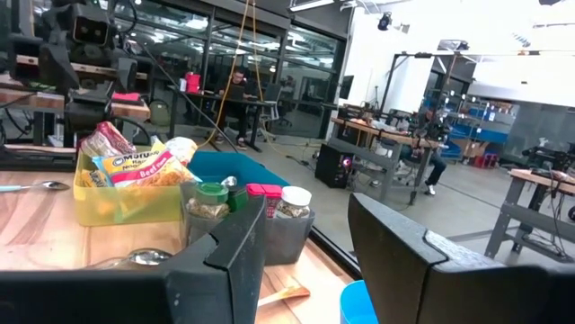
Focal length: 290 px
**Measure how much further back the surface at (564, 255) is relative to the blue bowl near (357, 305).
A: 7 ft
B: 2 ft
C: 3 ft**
A

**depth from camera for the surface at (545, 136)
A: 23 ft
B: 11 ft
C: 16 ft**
C

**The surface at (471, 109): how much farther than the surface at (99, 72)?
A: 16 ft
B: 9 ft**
A

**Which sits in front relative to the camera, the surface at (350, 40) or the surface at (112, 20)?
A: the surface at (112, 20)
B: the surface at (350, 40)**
A

